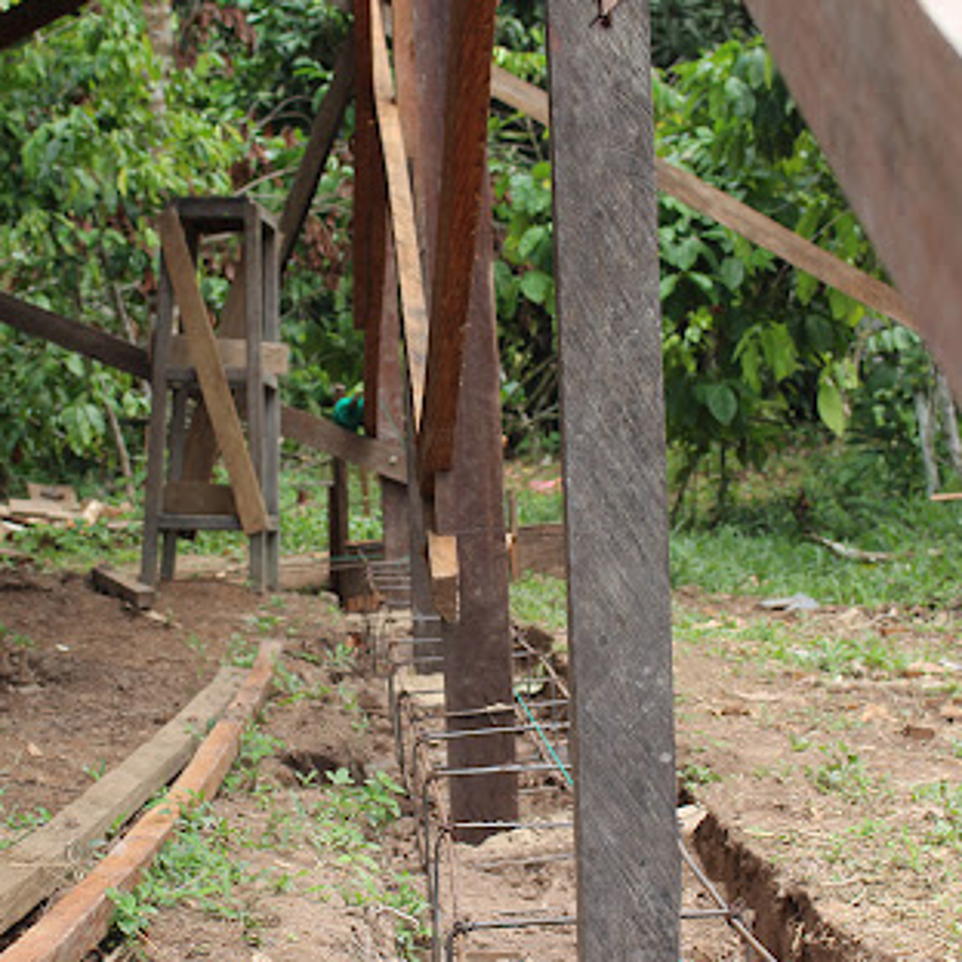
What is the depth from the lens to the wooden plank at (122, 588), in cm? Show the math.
Edge pixels: (90, 570), (154, 604)
Actual span across the line of sight ~ 34.4 cm
Apparent span = sqrt((154 - 90)**2 + (604 - 570)**2) = 72 px
Focal length ~ 1680 px
Depth = focal length * actual span / apparent span = 1680 * 34.4 / 72 = 802.7 cm
